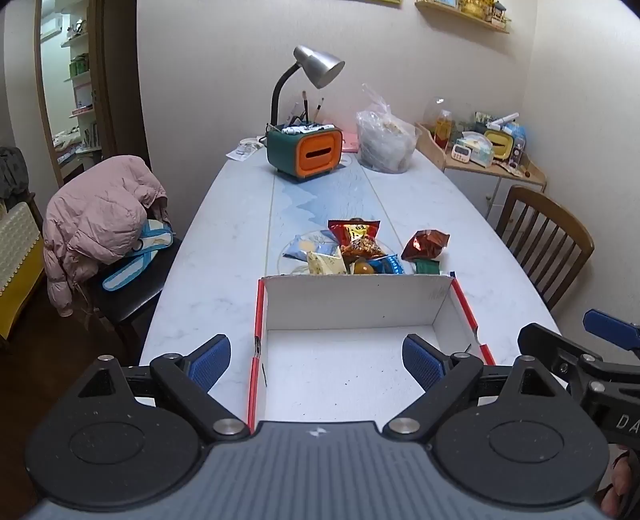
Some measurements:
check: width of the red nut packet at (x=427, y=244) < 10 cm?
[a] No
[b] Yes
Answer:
[b]
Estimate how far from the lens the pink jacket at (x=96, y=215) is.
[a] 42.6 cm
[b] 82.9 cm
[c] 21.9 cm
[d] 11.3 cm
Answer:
[b]
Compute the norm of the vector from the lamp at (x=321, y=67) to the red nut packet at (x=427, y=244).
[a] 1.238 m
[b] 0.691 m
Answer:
[b]
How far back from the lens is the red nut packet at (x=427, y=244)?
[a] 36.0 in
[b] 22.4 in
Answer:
[b]
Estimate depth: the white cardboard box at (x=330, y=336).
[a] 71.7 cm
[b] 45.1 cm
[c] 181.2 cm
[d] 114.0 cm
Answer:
[b]
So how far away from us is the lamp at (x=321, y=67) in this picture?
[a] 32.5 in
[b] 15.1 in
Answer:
[a]
